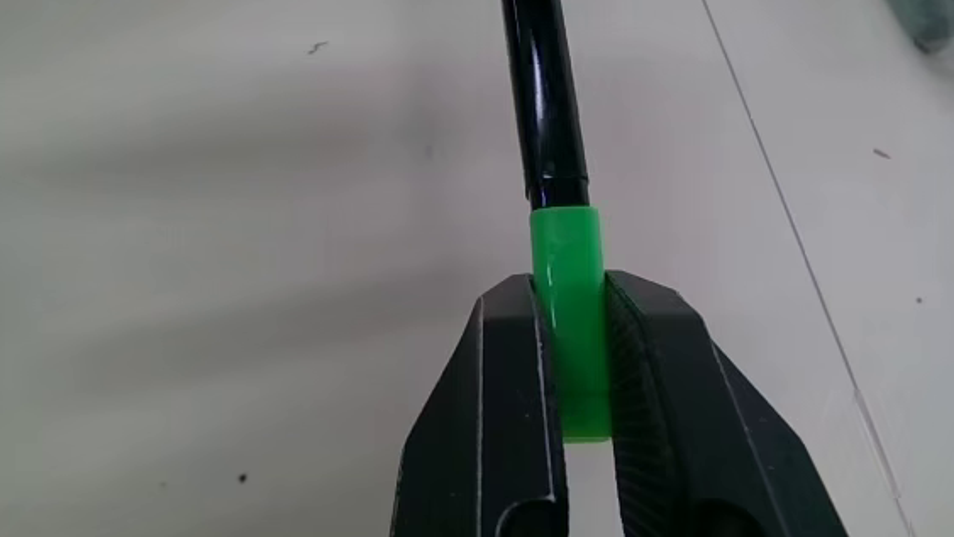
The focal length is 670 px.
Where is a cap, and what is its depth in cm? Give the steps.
Location: (566, 254)
Edges: (565, 208), (576, 441)
Span in pixels = sqrt((576 - 565)^2 + (441 - 208)^2) = 233 px
Real span: about 3.3 cm
Depth = focal length * real span / span in pixels = 670 * 3.3 / 233 = 9.5 cm
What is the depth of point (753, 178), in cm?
26.1
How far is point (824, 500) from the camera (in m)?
0.062
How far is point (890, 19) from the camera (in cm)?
35.8
